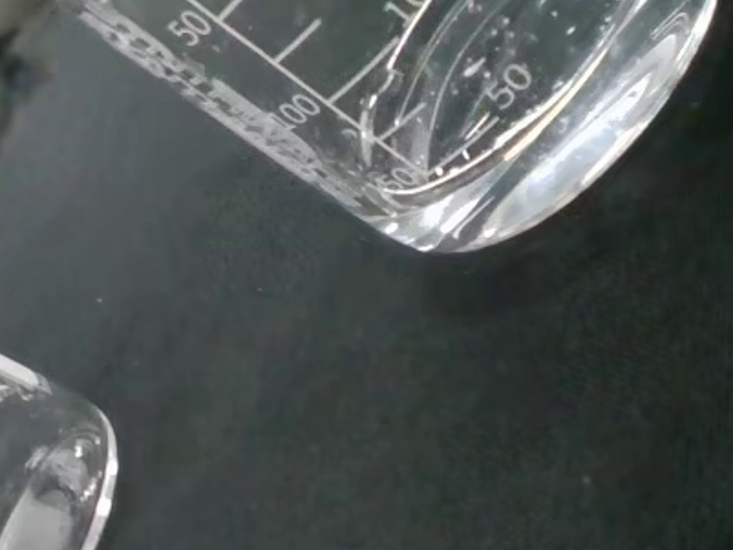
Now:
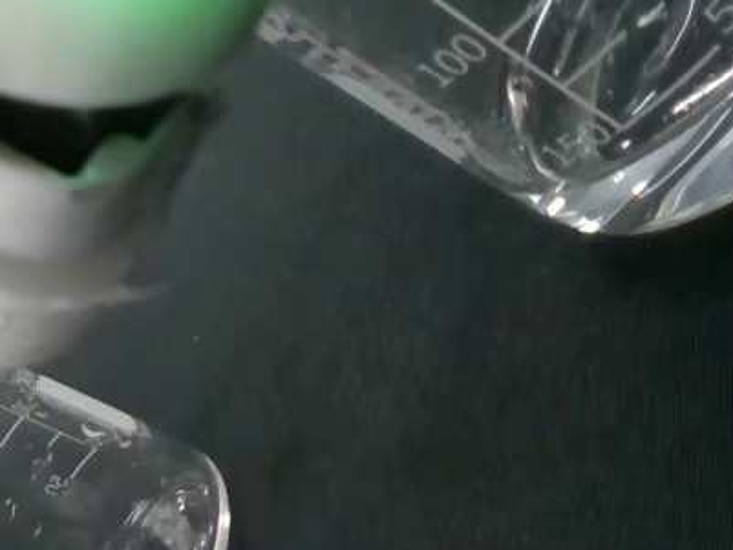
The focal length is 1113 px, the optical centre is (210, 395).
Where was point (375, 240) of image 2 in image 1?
[257, 229]
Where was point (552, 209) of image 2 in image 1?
[382, 228]
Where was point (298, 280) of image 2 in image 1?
[192, 257]
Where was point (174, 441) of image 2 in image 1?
[73, 396]
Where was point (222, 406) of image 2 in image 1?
[118, 366]
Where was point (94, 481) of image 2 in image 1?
out of view
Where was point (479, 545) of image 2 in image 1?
[308, 499]
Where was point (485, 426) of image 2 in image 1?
[323, 401]
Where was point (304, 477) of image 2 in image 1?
[181, 435]
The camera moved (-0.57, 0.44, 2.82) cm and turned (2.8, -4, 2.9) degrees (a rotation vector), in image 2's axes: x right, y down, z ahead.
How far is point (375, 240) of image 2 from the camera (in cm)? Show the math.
Match in image 1: (257, 229)
Lens distortion: small
With the camera's turn undone = (257, 229) rotated by (-2.8, 4, -2.9) degrees = (328, 279)
Shift in x = 328 - 375 = -47 px
Pixels from centre = 328 - 210 = 118 px
Depth = (focal length * move right - pixels from centre * move ahead) / shift = (1113 * (-0.57) - 118 * 2.82) / (-47) = (-634.41 - 332.76) / (-47) = -967.17 / (-47) = 20.6 cm
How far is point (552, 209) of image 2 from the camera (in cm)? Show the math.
Match in image 1: (382, 228)
Lens distortion: small
With the camera's turn undone = (382, 228) rotated by (-2.8, 4, -2.9) degrees = (454, 271)
Shift in x = 454 - 552 = -98 px
Pixels from centre = 454 - 210 = 244 px
Depth = (focal length * move right - pixels from centre * move ahead) / shift = (1113 * (-0.57) - 244 * 2.82) / (-98) = (-634.41 - 688.08) / (-98) = -1322.49 / (-98) = 13.5 cm
